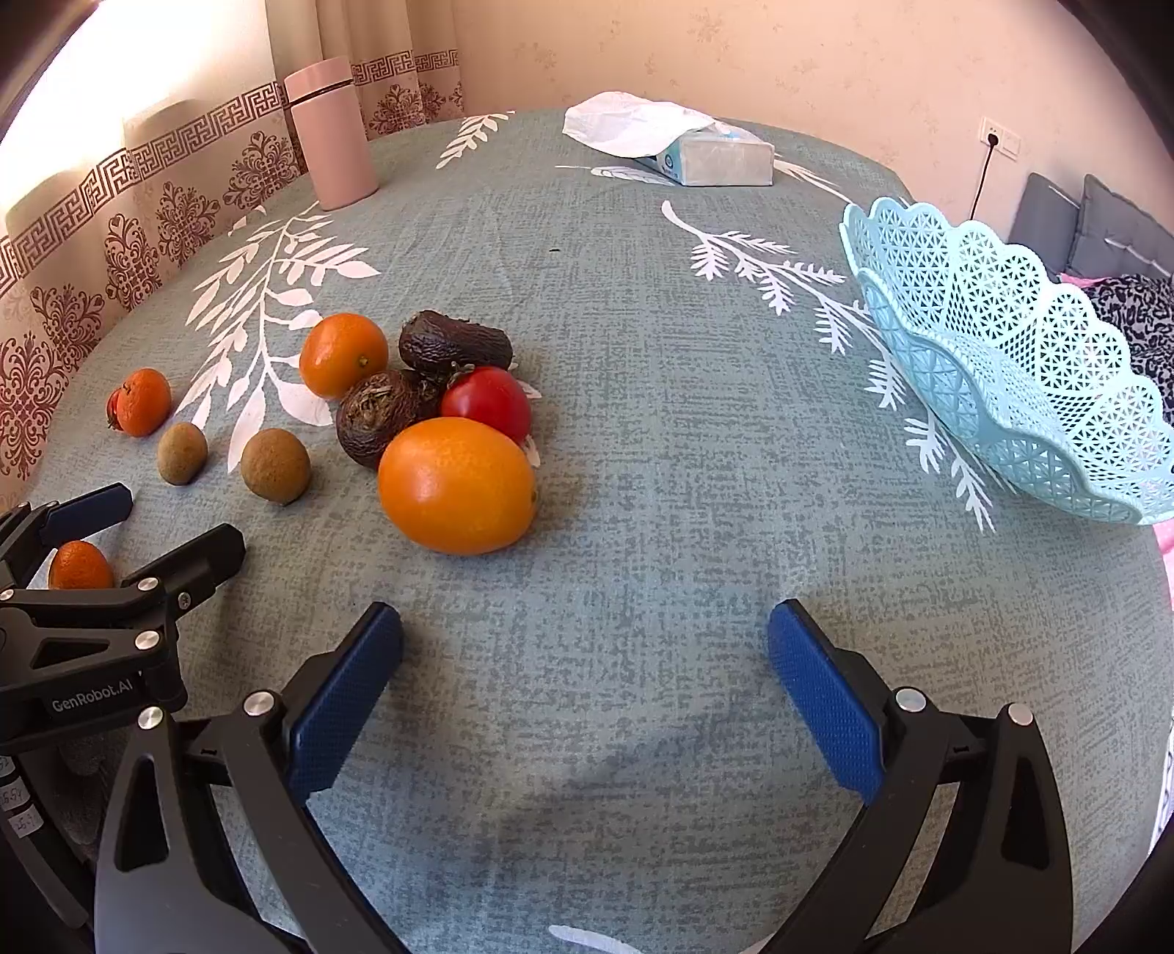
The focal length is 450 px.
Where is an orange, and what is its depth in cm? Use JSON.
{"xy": [454, 481], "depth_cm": 10.6}
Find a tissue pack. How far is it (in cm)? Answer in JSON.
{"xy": [719, 153], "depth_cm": 27.0}
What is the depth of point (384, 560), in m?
0.123
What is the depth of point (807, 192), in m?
0.297
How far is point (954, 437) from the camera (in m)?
0.144
